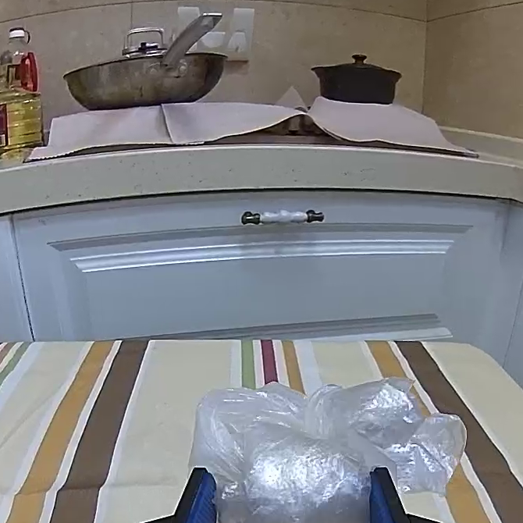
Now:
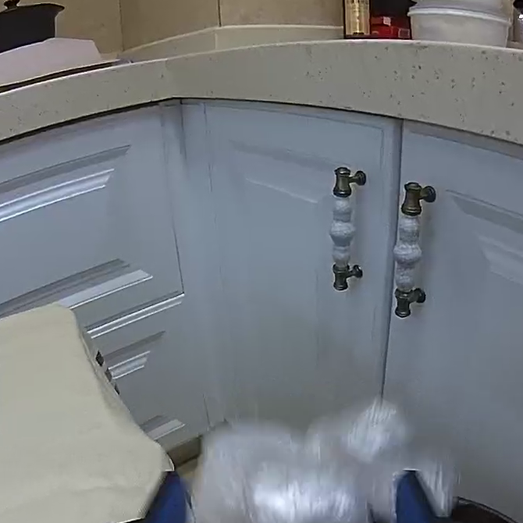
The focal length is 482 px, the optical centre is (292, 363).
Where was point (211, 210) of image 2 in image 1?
[519, 297]
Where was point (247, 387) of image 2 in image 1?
hidden
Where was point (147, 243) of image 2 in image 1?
[458, 308]
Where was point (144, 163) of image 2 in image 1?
[476, 244]
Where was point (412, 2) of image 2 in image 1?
out of view
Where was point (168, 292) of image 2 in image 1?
hidden
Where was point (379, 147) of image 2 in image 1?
out of view
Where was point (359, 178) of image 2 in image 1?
out of view
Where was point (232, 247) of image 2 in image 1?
out of view
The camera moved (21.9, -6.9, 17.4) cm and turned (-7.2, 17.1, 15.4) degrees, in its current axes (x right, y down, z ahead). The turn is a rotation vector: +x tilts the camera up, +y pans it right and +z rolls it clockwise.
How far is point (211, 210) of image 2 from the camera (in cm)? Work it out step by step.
Same point in image 1: (519, 297)
Lens distortion: too large to triangulate
Depth ≈ 66.7 cm
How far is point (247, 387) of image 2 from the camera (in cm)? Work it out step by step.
Same point in image 1: hidden, so can't triangulate
Depth ≈ 82.2 cm
